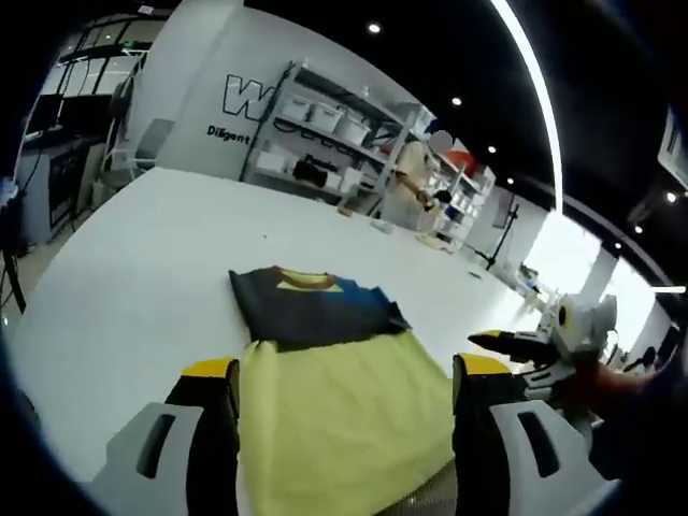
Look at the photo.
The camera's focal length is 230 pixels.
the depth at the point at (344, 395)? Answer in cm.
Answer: 24.7 centimetres
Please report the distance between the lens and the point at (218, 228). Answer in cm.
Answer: 48.7 centimetres
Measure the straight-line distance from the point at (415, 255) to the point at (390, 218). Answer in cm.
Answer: 64.9 centimetres
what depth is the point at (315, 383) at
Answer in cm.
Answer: 24.7 centimetres
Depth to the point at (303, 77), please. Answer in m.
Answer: 1.874 metres
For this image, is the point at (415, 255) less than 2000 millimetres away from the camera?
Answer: Yes
